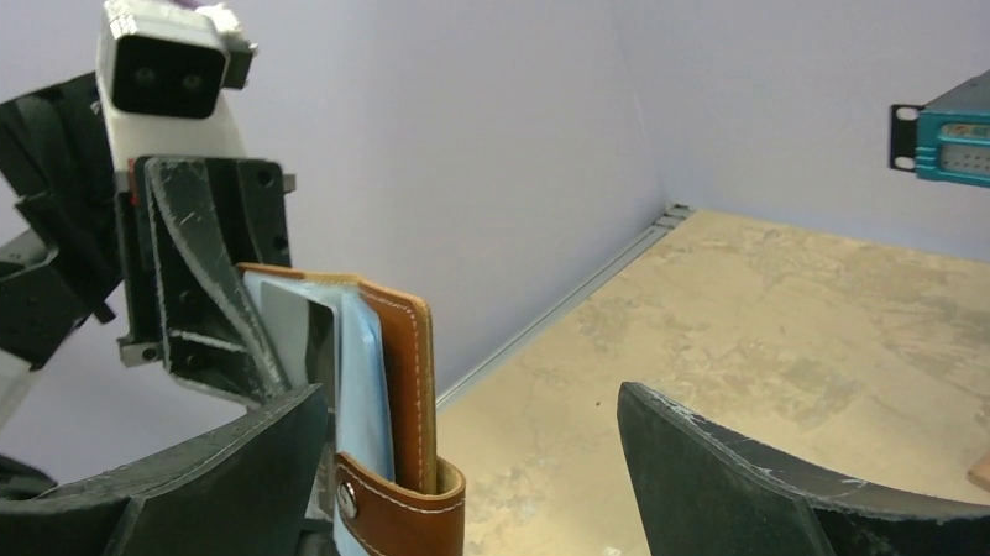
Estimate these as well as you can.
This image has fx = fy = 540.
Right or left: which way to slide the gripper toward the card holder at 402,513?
Left, no doubt.
